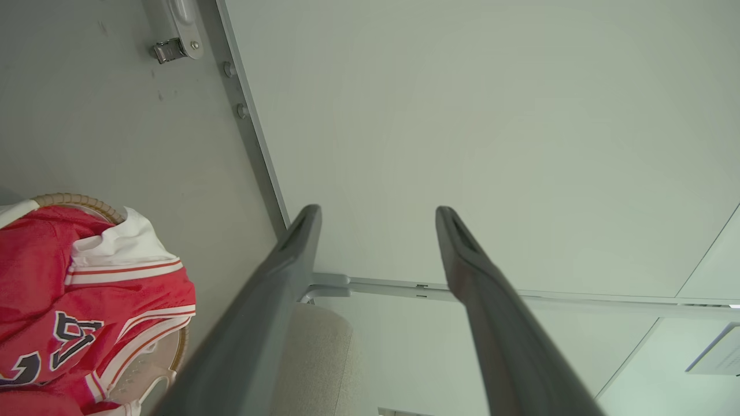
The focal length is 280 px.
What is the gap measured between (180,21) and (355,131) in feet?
1.276

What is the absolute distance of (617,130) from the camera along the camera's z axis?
1.799 feet

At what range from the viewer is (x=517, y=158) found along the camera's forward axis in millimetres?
633

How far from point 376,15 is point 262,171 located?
1.793 ft

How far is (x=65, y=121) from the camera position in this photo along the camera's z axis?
1.219 feet

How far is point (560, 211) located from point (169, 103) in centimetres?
89.9

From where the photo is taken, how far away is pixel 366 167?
2.378 feet

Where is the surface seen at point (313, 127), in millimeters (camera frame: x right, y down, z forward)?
(-141, -170, 686)

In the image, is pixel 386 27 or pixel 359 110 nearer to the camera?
pixel 386 27

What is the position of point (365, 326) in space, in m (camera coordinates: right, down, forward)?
(-0.023, 0.527, 1.131)

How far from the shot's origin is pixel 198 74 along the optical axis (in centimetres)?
60.8

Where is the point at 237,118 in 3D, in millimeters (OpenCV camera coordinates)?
(-355, -207, 739)

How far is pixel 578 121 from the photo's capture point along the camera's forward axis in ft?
1.828

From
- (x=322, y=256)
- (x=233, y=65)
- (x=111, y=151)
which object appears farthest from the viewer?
(x=322, y=256)

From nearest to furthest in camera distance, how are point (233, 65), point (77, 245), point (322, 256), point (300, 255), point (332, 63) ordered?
point (300, 255)
point (77, 245)
point (332, 63)
point (233, 65)
point (322, 256)

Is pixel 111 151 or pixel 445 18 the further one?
pixel 445 18

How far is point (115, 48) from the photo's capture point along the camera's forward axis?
1.423 feet

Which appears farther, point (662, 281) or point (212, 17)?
point (662, 281)

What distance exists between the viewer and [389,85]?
60.3 cm

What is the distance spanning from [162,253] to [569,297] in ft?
3.316

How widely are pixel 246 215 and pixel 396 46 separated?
586mm

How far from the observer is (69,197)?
0.262 m

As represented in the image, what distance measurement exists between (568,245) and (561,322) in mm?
329
